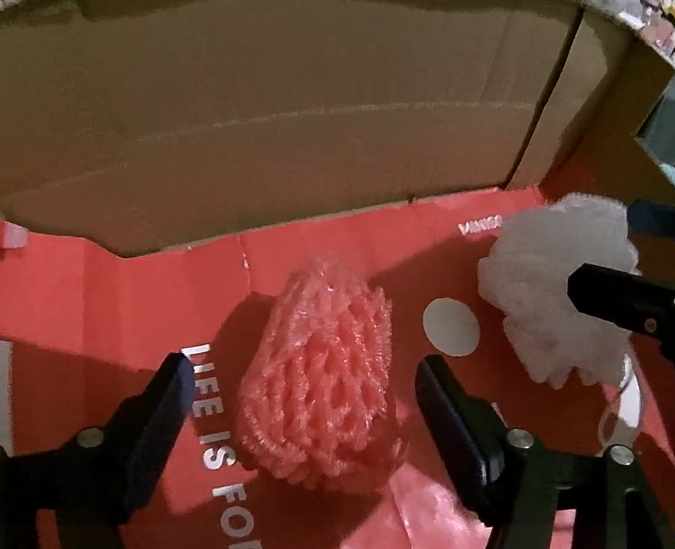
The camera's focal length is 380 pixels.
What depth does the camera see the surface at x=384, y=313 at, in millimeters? From the viewpoint of this photo, the surface at x=384, y=313 is 133 mm away.
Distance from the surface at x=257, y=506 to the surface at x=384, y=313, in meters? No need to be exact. The distance from the surface at x=384, y=313 to the surface at x=257, y=506 is 0.09 m.
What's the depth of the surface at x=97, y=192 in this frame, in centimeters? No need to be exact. The surface at x=97, y=192 appears at a camera distance of 13 cm.
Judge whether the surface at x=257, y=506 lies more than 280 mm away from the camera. No.
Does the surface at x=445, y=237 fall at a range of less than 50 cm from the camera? Yes.
